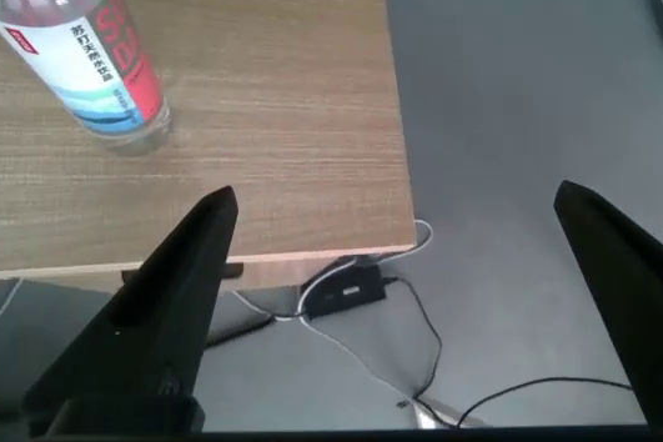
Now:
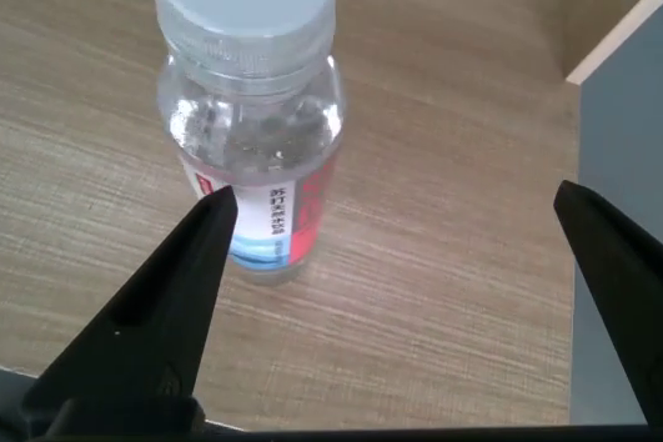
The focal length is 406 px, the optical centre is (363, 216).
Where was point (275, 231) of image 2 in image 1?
[104, 78]
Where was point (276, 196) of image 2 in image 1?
[79, 35]
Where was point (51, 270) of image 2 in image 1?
out of view
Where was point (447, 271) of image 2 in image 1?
[292, 107]
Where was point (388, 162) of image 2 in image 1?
[218, 31]
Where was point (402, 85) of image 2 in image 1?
out of view
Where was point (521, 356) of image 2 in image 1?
[364, 154]
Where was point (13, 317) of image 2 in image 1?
out of view
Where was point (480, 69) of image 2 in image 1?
out of view
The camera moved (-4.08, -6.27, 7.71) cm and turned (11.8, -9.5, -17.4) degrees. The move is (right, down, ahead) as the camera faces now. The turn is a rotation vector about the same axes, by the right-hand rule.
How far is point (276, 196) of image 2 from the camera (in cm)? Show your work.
Match in image 1: (79, 35)
Lens distortion: small
With the camera's turn undone = (79, 35) rotated by (-11.8, 9.5, 17.4) degrees = (229, 83)
Shift in y = 83 - 196 = -113 px
Pixels from centre = 83 - 216 = -133 px
Depth = (focal length · move down - pixels from centre · move ahead) / shift = (406 · (-6.27) - (-133) · 7.71) / (-113) = (-2545.62 - (-1025.43)) / (-113) = -1520.19 / (-113) = 13.5 cm
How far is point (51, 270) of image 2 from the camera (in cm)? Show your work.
Match in image 1: out of view, so can't triangulate
Estimated depth ≈ 23.2 cm
